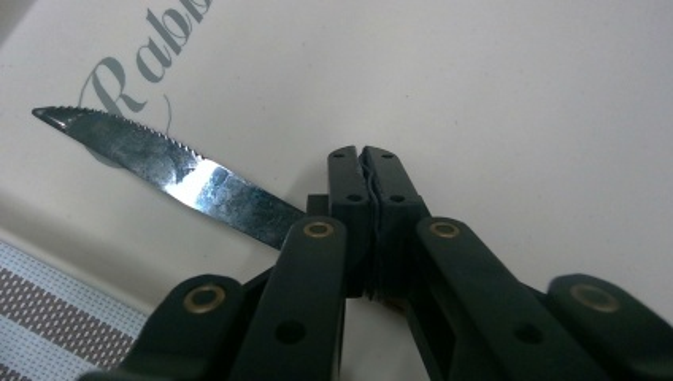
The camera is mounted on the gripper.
<question>distance camera the spot at (251, 338)
Answer in metres. Tell me briefly.</question>
<answer>The depth is 0.048m.</answer>
<question>Can you tell if the spot at (637, 173) is more than 0.095m away from the camera? Answer yes or no.</question>
<answer>Yes.</answer>
<question>If I drew a straight line from the spot at (199, 56) to the spot at (429, 200), how long would it be? Answer in metres. Tell me briefly.</question>
<answer>Approximately 0.090m.</answer>
<question>Give me the range from the camera to the spot at (199, 56). Answer in metres. Tell me briefly.</question>
<answer>I'd say 0.115m.</answer>
<question>Give me the range from the camera to the spot at (429, 200). Answer in metres. Tell me briefly.</question>
<answer>Estimated at 0.113m.</answer>
<question>Distance from camera to the spot at (211, 46): does it exceed 0.051m? Answer yes or no.</question>
<answer>Yes.</answer>
<question>what is distance of the spot at (429, 40) to the camera
Answer in metres. Tell me briefly.</question>
<answer>That's 0.122m.</answer>
<question>So how far is the spot at (251, 338) from the spot at (192, 69)? Answer in metres. Tell me briefly.</question>
<answer>Looks like 0.097m.</answer>
